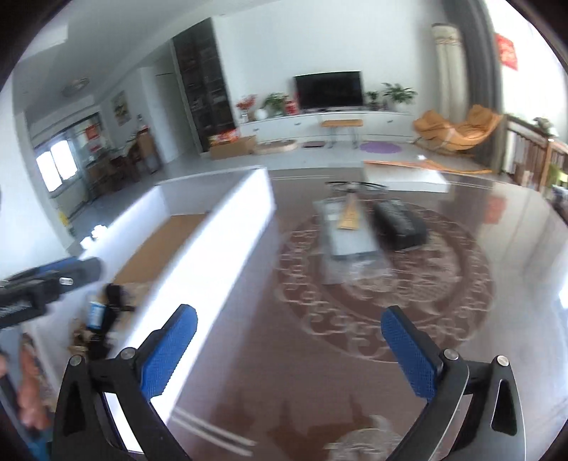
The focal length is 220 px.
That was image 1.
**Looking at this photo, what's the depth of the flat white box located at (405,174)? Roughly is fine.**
Around 44 cm.

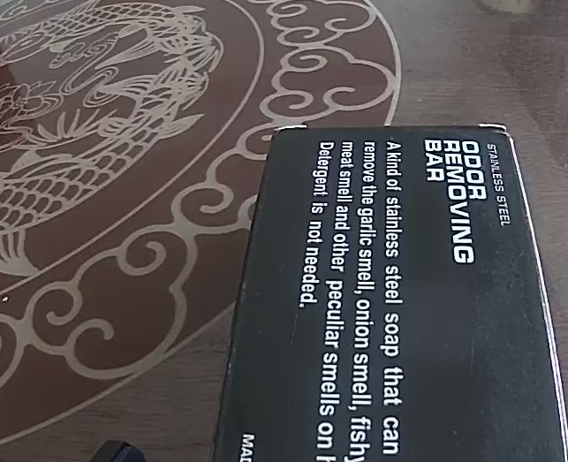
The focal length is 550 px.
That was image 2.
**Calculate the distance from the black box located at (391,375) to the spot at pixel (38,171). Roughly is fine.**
Around 16 cm.

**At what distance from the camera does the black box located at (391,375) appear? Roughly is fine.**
Around 8 cm.

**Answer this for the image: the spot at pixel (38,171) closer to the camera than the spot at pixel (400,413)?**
No.

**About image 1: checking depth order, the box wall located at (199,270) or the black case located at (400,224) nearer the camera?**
The box wall.

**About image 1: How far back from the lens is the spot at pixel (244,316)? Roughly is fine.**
Around 26 cm.

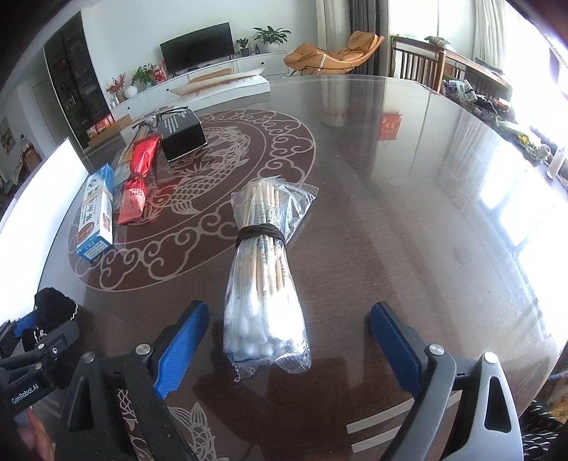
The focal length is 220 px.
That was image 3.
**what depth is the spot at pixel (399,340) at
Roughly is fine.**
Around 8 cm.

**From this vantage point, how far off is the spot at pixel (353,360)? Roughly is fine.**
Around 10 cm.

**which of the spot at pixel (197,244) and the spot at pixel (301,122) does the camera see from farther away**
The spot at pixel (301,122).

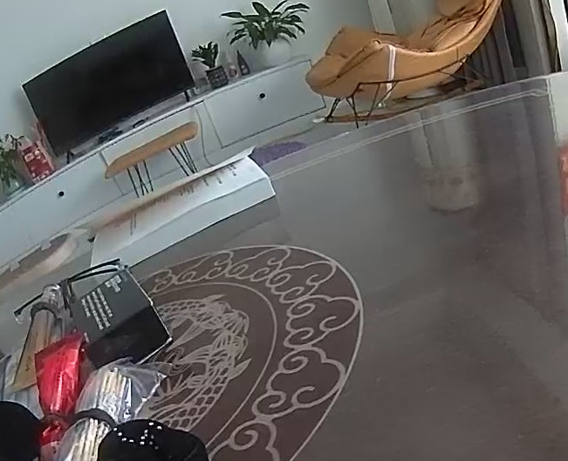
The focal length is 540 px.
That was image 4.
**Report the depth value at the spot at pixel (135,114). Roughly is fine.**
Around 296 cm.

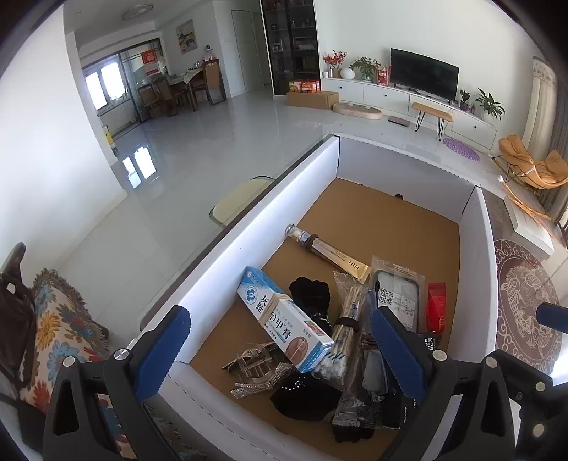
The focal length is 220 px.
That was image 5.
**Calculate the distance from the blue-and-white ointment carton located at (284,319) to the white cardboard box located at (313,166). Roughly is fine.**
Around 23 cm.

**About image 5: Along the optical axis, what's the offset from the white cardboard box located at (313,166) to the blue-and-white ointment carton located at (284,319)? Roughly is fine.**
Around -11 cm.

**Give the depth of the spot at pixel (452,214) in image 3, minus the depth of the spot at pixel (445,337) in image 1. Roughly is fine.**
-3 cm.

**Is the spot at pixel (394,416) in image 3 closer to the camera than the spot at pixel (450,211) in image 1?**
Yes.

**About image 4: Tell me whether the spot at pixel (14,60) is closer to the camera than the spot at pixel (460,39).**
No.

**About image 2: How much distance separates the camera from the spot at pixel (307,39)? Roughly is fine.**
Around 23 cm.

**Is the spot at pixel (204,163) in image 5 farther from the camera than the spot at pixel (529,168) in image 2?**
Yes.

